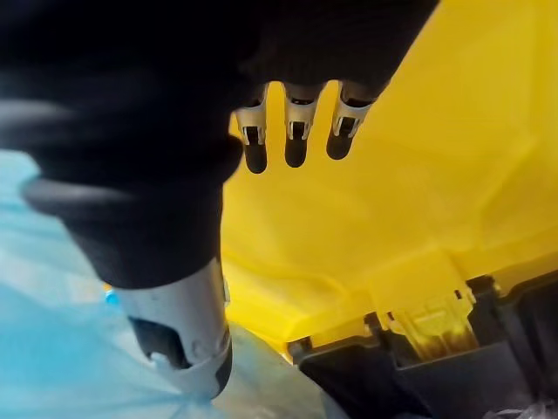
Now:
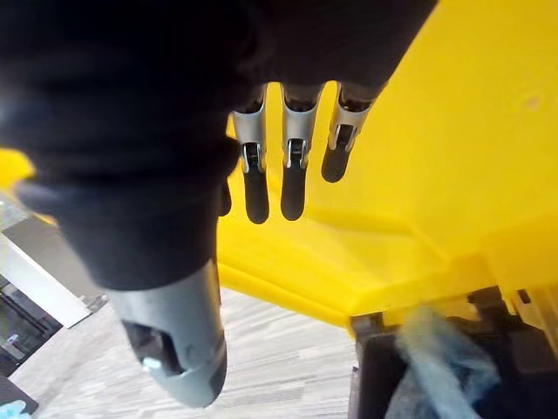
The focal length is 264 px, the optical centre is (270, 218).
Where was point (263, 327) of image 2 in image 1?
hidden
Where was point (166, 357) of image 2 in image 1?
on the gripper
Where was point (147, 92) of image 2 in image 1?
on the gripper
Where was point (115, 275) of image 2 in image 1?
on the gripper
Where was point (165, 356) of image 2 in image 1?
on the gripper
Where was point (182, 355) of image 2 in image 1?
on the gripper
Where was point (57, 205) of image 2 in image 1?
on the gripper
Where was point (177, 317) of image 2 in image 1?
on the gripper
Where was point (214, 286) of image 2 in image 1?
on the gripper
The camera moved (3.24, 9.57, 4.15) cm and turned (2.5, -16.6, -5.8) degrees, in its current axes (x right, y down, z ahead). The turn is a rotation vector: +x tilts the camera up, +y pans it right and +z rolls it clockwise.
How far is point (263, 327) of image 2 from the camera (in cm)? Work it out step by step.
Match in image 1: hidden, so can't triangulate
Depth ≈ 109.3 cm
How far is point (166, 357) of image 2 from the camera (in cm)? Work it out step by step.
Match in image 1: it moves with the camera, so can't triangulate
Depth ≈ 6.8 cm
